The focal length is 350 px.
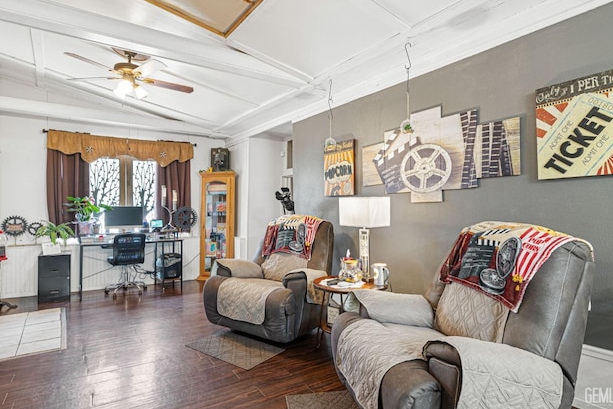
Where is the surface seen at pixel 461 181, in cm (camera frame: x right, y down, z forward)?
(118, -17, 268)

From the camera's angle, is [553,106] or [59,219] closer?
[553,106]

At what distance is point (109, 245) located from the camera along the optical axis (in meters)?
5.07

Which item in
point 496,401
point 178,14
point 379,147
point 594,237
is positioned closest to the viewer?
point 496,401

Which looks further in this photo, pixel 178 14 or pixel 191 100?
pixel 191 100

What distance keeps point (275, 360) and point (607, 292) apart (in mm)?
2212

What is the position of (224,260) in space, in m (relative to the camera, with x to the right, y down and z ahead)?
(-0.86, 0.58, 3.66)

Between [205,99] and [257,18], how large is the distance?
7.30ft

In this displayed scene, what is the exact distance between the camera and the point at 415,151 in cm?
302

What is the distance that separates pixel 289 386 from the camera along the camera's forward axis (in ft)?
7.83

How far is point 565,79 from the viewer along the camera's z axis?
2118mm

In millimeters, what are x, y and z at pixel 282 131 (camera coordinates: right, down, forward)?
(-377, -1126, 5420)

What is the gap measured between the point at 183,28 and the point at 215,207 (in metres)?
3.46

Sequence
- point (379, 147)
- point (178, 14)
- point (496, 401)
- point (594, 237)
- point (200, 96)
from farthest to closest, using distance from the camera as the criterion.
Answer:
1. point (200, 96)
2. point (379, 147)
3. point (178, 14)
4. point (594, 237)
5. point (496, 401)

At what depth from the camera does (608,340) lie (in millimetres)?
1942

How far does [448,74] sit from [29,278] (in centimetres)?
571

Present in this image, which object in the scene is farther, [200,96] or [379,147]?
[200,96]

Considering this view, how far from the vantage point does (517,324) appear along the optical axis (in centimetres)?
166

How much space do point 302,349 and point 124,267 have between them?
372 centimetres

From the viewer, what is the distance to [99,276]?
5283mm

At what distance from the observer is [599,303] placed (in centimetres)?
197

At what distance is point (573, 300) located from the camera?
1583 mm

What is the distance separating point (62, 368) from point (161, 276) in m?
2.84
